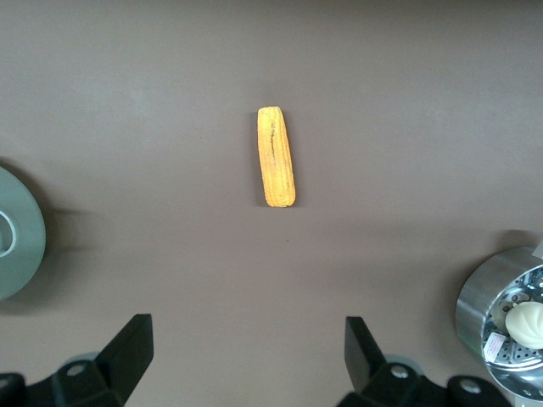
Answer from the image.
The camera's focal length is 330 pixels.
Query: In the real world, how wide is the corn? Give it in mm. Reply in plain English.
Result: 49 millimeters or so.
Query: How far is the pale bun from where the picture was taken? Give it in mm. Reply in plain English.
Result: It's roughly 546 millimeters from the lens.
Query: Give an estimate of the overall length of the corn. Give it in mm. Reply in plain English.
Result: I make the corn about 151 millimeters.
